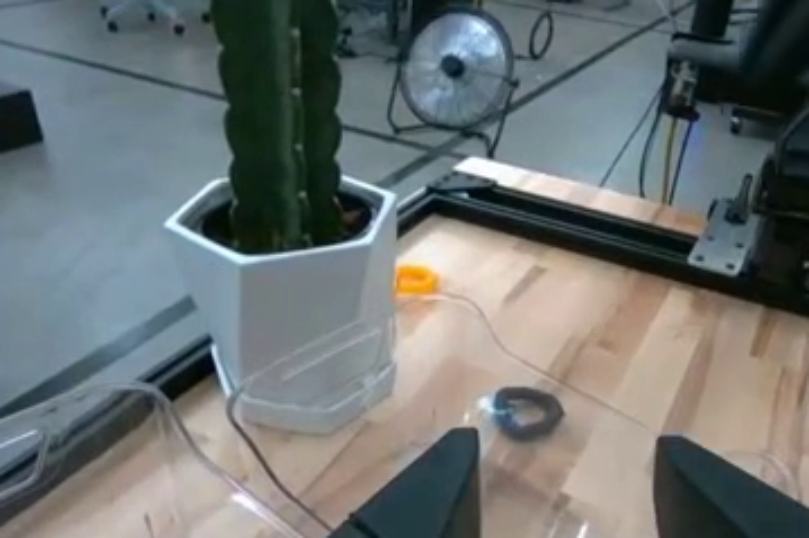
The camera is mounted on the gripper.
To be level with the white pot at (276, 300), the gripper must still advance 32 cm.
